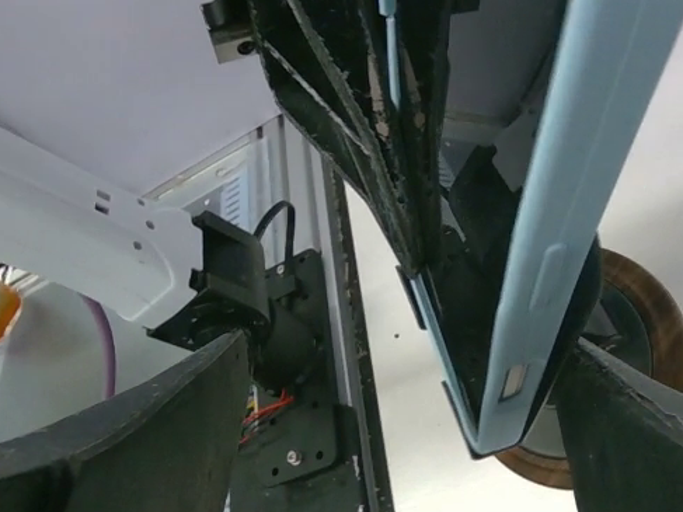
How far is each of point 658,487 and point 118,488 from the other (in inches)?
2.95

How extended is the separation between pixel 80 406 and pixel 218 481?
22.64 inches

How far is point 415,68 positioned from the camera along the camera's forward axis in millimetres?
145

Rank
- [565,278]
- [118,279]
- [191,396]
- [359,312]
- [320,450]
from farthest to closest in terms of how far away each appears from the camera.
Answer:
[359,312] → [320,450] → [118,279] → [191,396] → [565,278]

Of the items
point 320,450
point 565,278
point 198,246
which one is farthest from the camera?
point 320,450

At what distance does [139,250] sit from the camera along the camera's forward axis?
359 mm

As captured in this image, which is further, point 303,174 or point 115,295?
point 303,174

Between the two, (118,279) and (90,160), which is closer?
(118,279)

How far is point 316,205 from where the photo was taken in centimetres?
58.6

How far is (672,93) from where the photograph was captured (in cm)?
42.6

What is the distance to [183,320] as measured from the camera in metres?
0.39

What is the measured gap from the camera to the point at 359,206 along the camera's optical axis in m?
0.55

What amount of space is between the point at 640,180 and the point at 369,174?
0.31 metres

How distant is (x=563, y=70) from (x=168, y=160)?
71.9 centimetres

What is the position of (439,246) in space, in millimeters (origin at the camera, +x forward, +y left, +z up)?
(163, -27, 3)

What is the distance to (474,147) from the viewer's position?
0.16 metres

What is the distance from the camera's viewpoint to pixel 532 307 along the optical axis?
94 mm

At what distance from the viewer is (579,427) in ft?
0.39

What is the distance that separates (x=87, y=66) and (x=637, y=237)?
54.0cm

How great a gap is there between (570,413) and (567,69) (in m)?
0.09

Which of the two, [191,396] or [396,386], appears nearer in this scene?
[191,396]

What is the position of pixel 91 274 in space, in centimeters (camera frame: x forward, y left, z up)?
(35.4, 13.8, -1.0)

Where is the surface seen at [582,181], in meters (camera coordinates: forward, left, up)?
(0.071, -0.029, 0.009)
